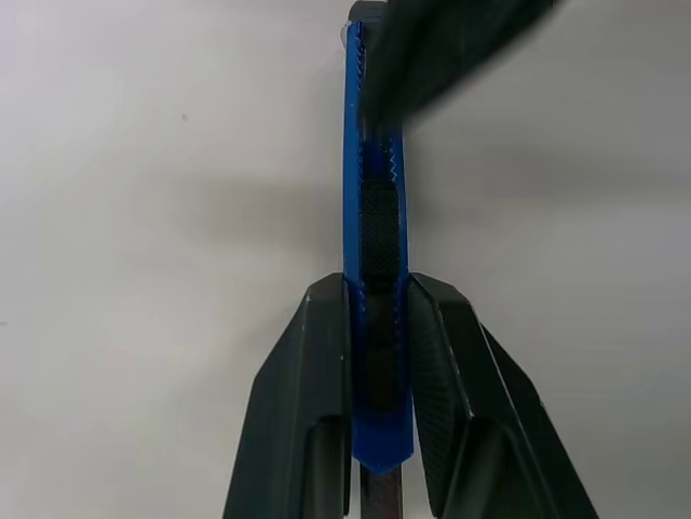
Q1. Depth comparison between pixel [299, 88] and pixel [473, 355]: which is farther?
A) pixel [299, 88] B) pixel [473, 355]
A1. A)

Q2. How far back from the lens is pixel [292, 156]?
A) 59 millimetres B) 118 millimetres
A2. B)

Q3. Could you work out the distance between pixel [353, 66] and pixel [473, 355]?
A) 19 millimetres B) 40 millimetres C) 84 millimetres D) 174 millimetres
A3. C)

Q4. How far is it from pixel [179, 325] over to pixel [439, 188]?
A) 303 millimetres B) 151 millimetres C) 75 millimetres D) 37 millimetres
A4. C)

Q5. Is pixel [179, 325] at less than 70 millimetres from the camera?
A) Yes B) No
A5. B)

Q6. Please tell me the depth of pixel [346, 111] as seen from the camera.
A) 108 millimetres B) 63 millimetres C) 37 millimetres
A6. A)

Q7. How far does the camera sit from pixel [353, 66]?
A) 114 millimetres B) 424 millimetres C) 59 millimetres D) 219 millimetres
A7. A)

